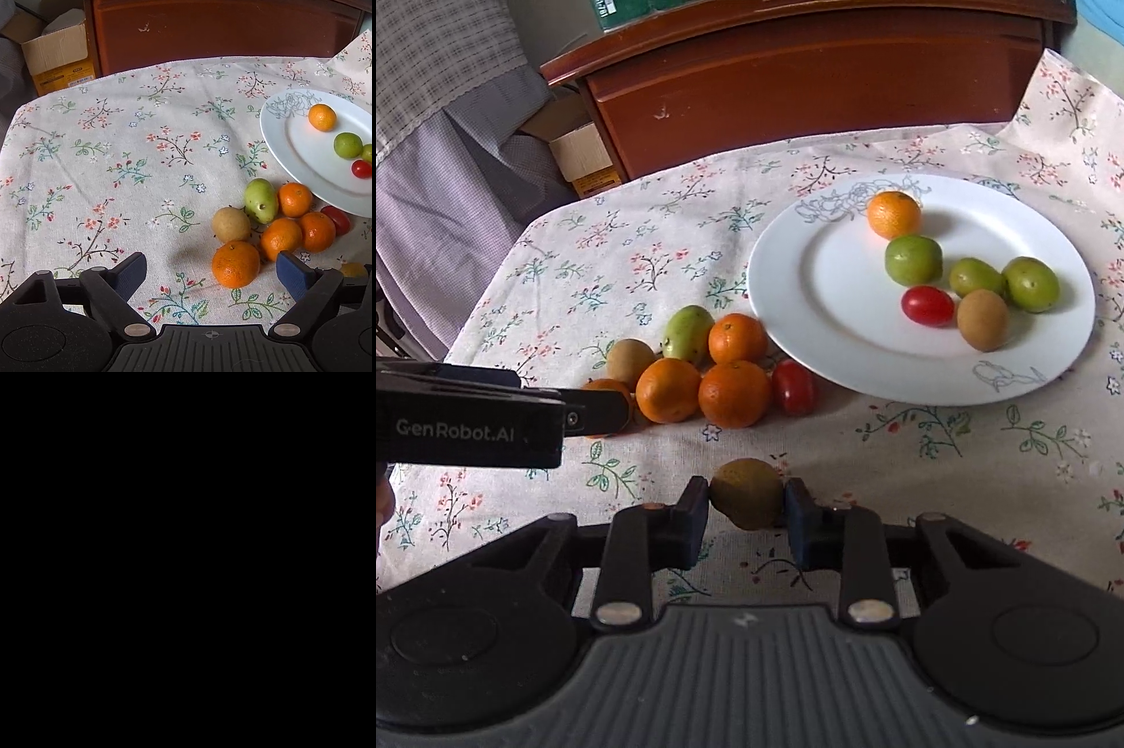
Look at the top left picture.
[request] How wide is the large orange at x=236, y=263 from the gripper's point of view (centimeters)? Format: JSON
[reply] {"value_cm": 3.3}
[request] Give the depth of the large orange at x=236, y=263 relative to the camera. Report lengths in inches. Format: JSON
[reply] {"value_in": 6.1}
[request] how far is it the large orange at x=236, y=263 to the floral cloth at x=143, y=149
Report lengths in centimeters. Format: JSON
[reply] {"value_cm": 14.5}
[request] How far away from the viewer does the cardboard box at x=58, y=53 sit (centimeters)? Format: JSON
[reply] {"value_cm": 33.2}
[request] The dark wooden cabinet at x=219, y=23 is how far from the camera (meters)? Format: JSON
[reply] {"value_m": 0.289}
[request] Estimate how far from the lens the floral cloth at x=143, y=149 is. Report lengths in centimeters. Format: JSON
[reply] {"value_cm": 23.8}
